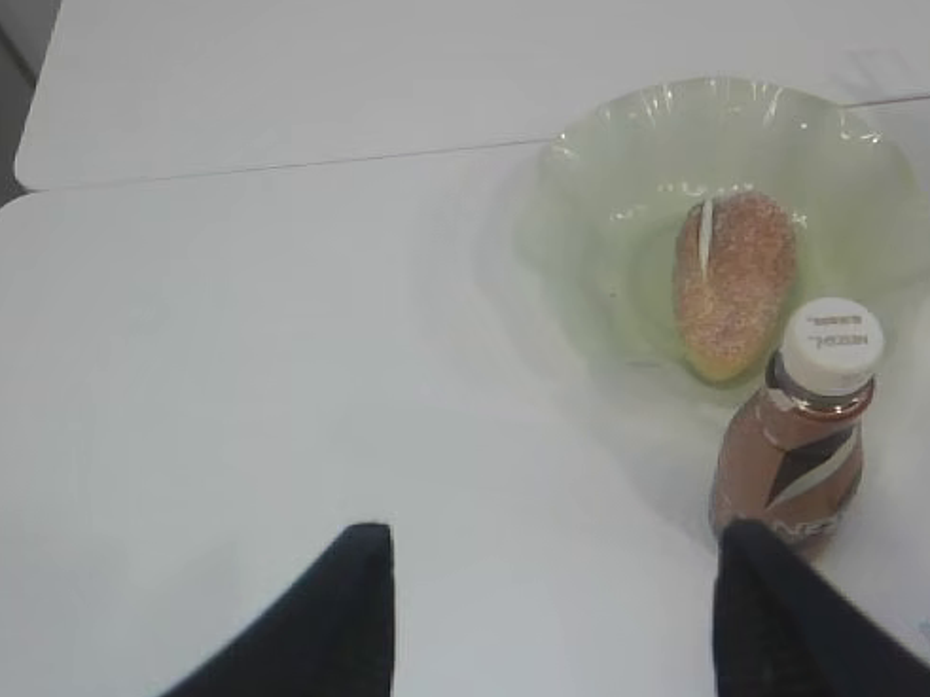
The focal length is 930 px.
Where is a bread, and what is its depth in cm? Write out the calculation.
Position in the image: (733, 277)
Edges: (733, 196), (733, 375)
Apparent size = 375 - 196 = 179 px
Physical size: about 9.7 cm
Depth = focal length * physical size / apparent size = 930 * 9.7 / 179 = 50.4 cm
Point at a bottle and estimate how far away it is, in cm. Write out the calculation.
Position in the image: (788, 468)
Edges: (742, 408), (860, 432)
Apparent size = sqrt((860 - 742)^2 + (432 - 408)^2) = 120 px
Physical size: about 4.5 cm
Depth = focal length * physical size / apparent size = 930 * 4.5 / 120 = 34.9 cm
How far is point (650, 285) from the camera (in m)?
0.533
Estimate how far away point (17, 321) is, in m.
0.552
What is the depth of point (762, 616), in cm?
9.8
